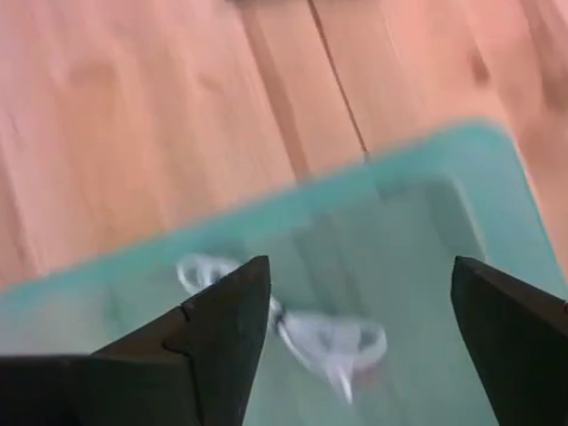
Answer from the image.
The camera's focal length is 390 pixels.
**how far do I still have to push forward to be even with the green translucent bin seen at (x=361, y=234)
Use cm. Roughly is fine.**
12 cm

